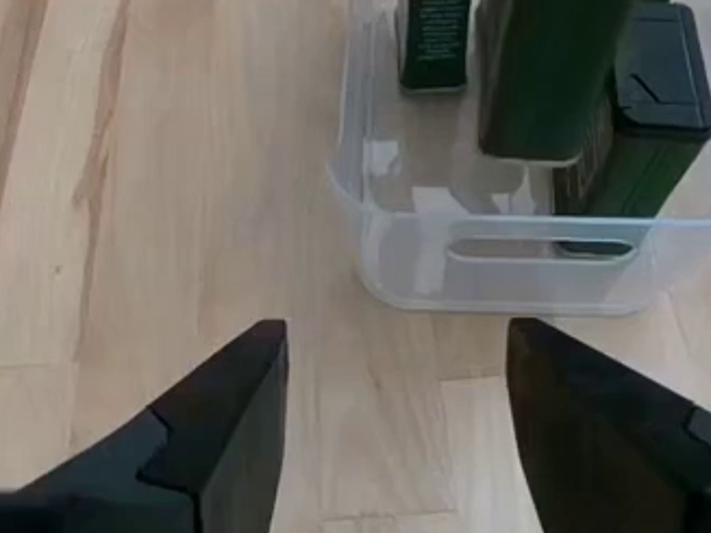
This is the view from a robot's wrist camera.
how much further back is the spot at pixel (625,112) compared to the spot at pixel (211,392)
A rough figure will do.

0.14 m

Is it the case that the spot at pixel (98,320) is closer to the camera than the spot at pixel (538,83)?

no

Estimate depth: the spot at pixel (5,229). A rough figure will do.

0.30 m

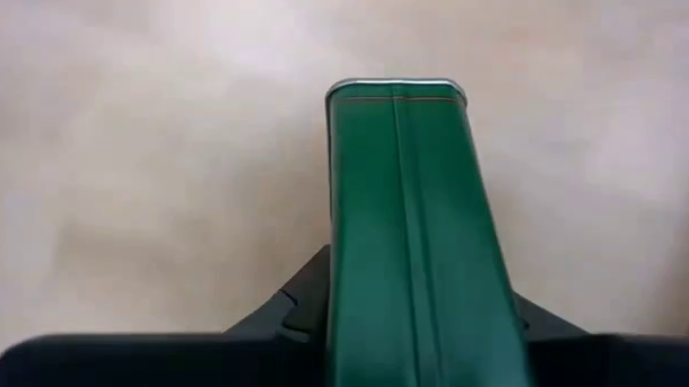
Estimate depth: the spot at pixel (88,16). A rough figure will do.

0.12 m

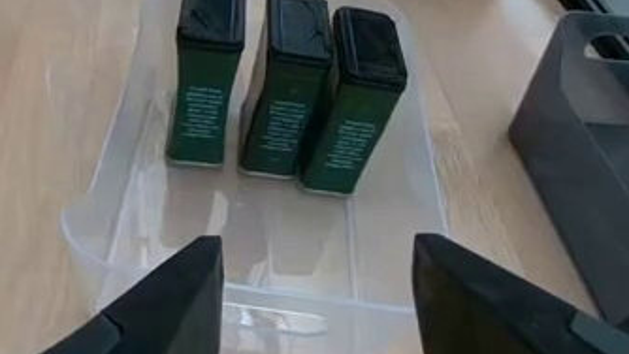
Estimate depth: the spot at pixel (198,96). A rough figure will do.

0.29 m

